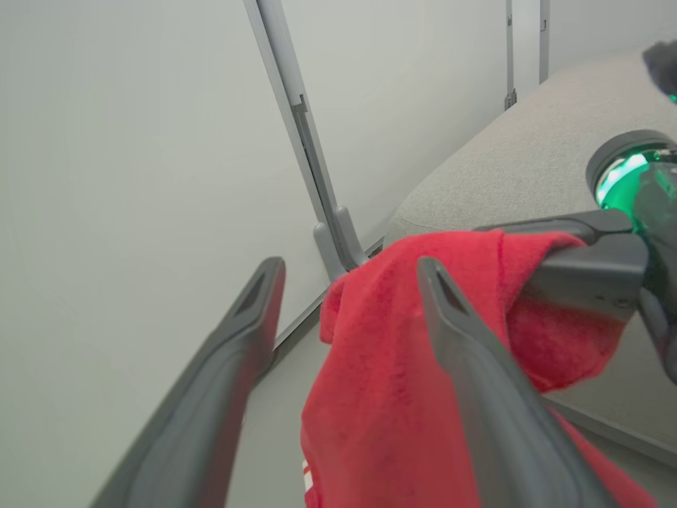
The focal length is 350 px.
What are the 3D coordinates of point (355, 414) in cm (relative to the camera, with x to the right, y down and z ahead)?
(0.7, 6.6, 14.5)

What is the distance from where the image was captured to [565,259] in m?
0.113

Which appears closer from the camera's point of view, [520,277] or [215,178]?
[520,277]

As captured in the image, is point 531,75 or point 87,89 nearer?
point 87,89

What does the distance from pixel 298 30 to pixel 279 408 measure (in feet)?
2.391

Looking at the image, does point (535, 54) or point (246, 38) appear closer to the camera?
point (246, 38)

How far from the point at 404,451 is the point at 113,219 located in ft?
1.666

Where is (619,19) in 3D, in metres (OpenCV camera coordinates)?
(0.959, -0.803, 1.053)

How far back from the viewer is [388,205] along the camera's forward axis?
0.960 metres

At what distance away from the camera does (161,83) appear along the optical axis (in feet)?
1.630

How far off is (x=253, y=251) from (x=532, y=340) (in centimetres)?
59.1

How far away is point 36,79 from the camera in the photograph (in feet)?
1.317

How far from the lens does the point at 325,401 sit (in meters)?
0.152

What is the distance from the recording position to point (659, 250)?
107 millimetres

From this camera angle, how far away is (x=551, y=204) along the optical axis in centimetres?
39.2

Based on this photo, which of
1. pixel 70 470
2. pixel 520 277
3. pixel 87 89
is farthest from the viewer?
pixel 70 470

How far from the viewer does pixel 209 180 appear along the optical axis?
578mm

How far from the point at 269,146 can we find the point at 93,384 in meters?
0.469

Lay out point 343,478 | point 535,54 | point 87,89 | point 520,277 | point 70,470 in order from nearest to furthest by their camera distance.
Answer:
point 520,277, point 343,478, point 87,89, point 70,470, point 535,54

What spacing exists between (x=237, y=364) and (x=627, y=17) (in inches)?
63.27

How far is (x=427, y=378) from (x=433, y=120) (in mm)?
1049

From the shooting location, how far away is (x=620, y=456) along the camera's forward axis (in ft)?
1.470

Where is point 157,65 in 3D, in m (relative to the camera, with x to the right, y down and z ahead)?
(-0.255, -0.267, 0.488)
